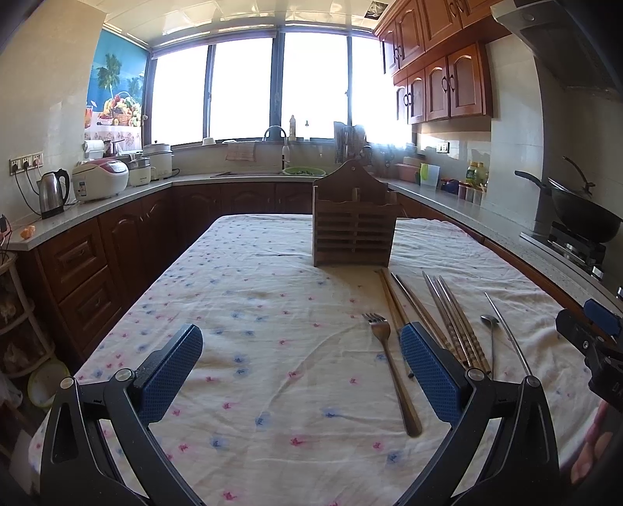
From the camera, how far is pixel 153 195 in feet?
3.99

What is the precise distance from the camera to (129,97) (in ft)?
4.67

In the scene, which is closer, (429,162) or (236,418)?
(236,418)

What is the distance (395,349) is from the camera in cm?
23.7

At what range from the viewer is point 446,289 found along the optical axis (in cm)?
34.6

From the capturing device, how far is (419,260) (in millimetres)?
456

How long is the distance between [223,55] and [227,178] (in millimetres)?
1502

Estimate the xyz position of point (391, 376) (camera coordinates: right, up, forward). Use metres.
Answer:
(0.090, -0.119, 0.201)

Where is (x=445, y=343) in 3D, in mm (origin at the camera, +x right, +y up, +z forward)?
(172, -104, 233)

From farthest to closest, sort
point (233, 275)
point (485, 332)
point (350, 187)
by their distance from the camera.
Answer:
point (350, 187), point (233, 275), point (485, 332)

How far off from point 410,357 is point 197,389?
0.18 meters

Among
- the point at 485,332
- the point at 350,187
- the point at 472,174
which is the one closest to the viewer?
the point at 485,332

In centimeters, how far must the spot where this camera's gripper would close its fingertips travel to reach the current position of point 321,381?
11.0

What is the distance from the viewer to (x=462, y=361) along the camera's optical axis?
202 millimetres

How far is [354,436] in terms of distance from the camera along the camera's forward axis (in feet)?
0.48

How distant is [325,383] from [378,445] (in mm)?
79

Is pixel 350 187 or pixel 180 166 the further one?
pixel 180 166

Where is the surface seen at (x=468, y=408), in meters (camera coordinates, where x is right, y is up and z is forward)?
(0.048, -0.043, 0.045)

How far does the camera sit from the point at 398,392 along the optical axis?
183 mm

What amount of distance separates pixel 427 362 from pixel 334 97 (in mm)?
2323

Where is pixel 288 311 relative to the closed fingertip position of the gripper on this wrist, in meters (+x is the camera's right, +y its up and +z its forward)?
(-0.014, -0.036, 0.171)

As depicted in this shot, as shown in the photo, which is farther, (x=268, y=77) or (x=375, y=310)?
(x=268, y=77)

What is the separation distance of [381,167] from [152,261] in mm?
1775

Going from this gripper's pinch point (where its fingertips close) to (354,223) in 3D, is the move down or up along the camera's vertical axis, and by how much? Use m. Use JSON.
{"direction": "up", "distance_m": 0.089}

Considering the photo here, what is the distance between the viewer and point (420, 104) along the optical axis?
1.30 metres

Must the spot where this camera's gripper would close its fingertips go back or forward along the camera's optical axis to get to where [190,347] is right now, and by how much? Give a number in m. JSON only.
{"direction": "back", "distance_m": 0.040}

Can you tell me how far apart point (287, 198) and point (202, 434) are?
4.694 ft
